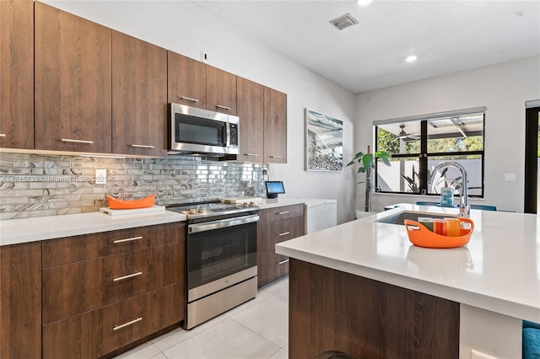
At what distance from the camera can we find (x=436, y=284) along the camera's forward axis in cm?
72

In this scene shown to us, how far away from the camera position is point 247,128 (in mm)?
2854

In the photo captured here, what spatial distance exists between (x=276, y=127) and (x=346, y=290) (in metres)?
2.48

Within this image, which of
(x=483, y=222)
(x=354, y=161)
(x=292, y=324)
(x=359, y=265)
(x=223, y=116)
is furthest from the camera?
(x=354, y=161)

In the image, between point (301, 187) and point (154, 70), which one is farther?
point (301, 187)

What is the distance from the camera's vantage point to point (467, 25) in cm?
293

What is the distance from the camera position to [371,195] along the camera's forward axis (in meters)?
5.18

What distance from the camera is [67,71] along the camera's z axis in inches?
65.8

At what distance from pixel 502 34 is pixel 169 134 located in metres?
3.98

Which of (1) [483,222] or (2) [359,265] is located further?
(1) [483,222]

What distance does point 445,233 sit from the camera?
3.54 ft

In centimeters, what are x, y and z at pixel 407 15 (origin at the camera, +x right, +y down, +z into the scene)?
(146, -173, 276)

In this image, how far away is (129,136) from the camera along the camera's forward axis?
1.97 metres

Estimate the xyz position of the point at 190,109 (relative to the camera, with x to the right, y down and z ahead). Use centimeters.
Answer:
(-70, -61, 228)

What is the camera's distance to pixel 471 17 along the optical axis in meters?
2.77

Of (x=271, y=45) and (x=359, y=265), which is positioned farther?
(x=271, y=45)

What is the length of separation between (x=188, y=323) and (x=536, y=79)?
17.3 ft

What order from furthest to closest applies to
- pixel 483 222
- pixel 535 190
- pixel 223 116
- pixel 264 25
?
1. pixel 535 190
2. pixel 264 25
3. pixel 223 116
4. pixel 483 222

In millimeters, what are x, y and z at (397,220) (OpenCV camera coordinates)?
(1033, 331, 2107)

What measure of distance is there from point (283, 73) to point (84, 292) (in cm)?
337

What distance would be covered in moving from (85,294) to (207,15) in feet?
9.10

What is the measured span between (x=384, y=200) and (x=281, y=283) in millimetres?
3074

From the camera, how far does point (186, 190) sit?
2645 mm
